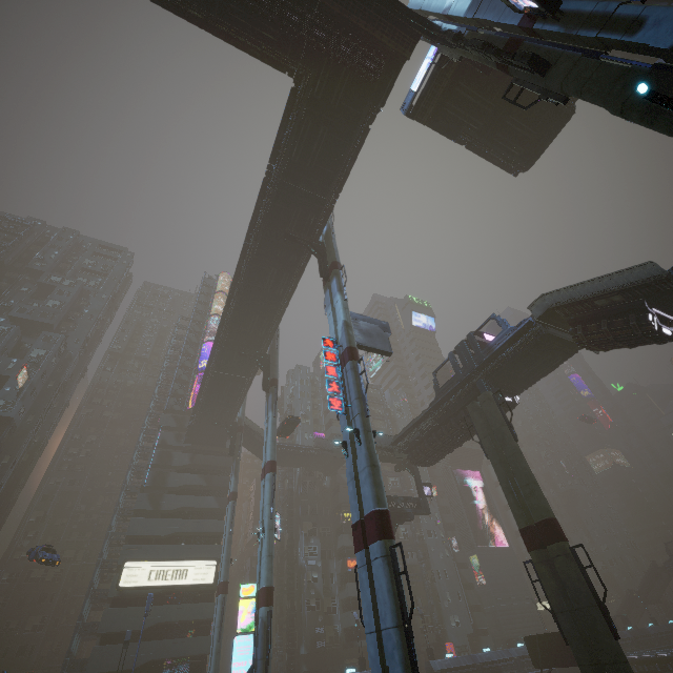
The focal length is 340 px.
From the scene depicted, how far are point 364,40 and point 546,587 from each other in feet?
104

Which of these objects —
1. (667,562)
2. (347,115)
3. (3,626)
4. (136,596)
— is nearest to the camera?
(347,115)

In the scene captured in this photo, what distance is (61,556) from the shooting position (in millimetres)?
57156

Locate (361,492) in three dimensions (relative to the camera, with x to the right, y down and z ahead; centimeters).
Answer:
(109, 686, 1479)

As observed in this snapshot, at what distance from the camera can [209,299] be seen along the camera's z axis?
243ft

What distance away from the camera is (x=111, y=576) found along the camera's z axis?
4553 cm

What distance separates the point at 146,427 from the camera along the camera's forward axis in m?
59.9

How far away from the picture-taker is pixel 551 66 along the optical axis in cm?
1060

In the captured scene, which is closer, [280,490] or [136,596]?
[136,596]

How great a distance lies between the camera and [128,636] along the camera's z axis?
97.9 feet

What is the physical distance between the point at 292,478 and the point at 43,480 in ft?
166

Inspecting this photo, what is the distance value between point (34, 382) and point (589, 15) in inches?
2550

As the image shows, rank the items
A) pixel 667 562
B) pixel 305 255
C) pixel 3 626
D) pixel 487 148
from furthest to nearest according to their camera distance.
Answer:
pixel 667 562 > pixel 3 626 > pixel 305 255 > pixel 487 148

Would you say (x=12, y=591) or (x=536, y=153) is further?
(x=12, y=591)

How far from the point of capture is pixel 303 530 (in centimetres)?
4975

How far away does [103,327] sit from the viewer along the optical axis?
68312 mm

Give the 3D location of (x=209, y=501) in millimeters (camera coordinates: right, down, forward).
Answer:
(-17863, 23200, 47438)

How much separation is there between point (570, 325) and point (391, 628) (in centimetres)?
1947

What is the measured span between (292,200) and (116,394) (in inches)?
2965

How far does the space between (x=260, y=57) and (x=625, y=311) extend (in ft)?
85.5

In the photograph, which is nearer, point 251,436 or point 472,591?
point 251,436

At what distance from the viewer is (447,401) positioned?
28484 mm

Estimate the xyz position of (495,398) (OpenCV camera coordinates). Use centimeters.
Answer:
(1064, 411, 2248)
